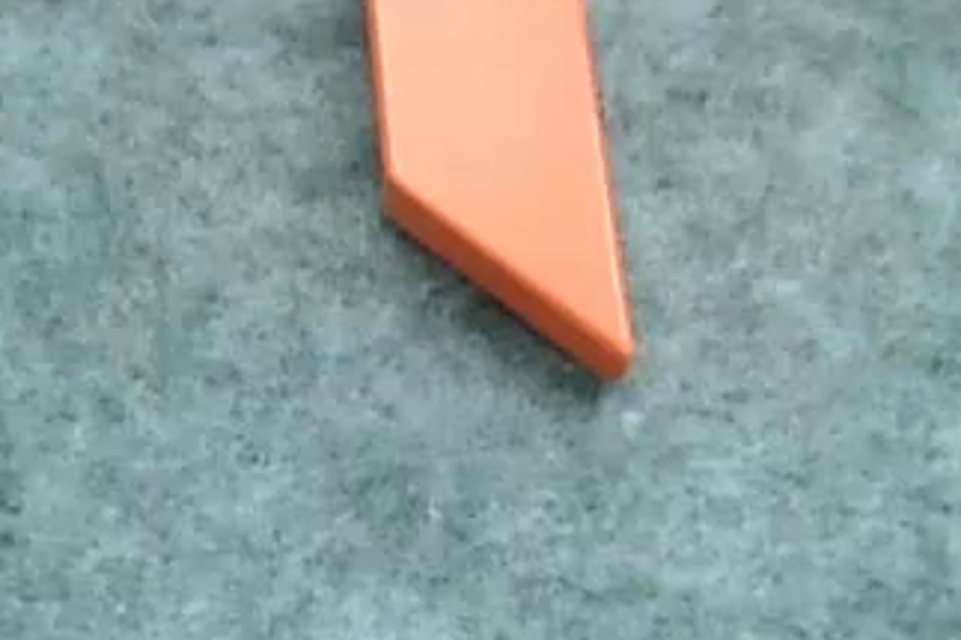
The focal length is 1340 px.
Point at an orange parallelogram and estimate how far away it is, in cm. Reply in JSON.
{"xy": [498, 177], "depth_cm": 15.2}
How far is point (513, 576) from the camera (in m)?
0.148
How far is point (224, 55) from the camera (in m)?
0.167
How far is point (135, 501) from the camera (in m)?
0.152
